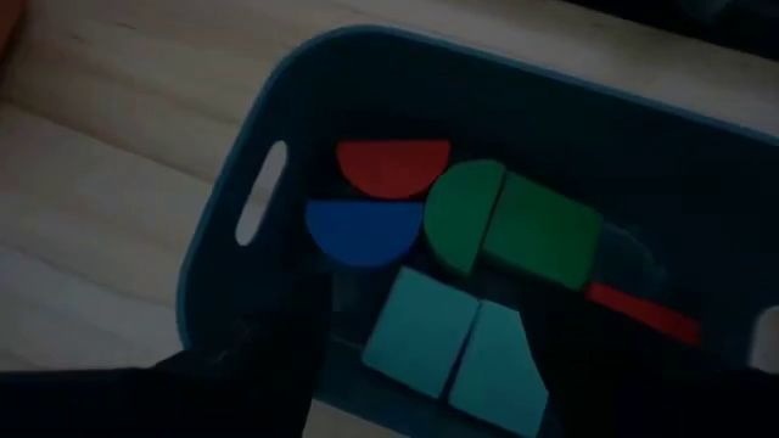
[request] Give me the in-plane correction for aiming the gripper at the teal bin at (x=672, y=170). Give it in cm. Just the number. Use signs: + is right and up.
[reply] (7.4, 2.8)
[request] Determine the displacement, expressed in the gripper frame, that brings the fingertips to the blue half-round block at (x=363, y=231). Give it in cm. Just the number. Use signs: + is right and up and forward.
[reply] (-2.0, 0.9, 2.1)
